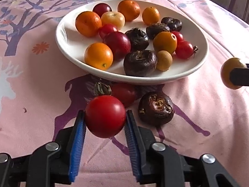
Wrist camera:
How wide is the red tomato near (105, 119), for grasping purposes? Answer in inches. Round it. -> 1in
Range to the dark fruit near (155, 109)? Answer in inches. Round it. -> 7in
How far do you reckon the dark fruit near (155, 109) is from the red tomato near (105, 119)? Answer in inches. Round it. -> 3in
